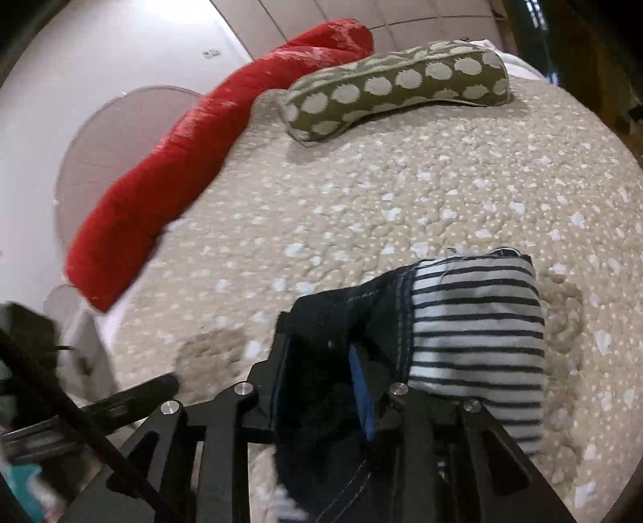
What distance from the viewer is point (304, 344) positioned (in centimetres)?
11.1

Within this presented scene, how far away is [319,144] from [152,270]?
37.4 centimetres

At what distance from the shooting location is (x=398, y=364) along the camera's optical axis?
9.4 cm

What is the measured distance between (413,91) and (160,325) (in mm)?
486

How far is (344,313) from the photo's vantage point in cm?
11.1

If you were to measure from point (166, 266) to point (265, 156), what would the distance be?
0.978 feet

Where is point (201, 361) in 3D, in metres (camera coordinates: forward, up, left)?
(0.204, -0.079, 0.107)

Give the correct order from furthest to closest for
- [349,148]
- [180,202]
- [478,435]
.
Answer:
[180,202] → [349,148] → [478,435]

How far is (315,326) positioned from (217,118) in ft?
1.911

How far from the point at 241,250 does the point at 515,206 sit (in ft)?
0.922

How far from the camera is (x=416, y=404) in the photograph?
0.205ft

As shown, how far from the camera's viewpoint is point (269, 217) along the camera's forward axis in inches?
11.52

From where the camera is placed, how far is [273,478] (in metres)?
0.118

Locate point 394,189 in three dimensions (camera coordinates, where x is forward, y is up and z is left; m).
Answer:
(0.219, 0.084, -0.074)

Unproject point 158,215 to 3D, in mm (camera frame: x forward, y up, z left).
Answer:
(460, 137, 356)

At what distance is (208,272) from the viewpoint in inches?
11.28

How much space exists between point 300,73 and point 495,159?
2.272 feet

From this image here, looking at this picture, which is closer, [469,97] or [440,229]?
[440,229]

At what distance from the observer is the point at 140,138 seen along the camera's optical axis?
107.5cm

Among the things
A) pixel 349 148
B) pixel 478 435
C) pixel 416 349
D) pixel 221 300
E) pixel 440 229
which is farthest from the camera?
pixel 349 148

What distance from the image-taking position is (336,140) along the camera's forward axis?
1.143 feet

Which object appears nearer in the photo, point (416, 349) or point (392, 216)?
point (416, 349)

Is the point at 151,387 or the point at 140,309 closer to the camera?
the point at 151,387

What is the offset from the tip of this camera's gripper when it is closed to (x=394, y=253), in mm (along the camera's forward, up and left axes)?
(48, 54, -56)

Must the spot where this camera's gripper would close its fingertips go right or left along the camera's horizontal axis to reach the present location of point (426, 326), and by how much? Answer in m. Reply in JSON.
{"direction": "right", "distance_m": 0.043}

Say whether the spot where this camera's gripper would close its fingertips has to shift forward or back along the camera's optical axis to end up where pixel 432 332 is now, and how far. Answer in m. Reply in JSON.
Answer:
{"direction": "back", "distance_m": 0.041}

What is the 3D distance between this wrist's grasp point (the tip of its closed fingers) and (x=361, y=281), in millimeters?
66
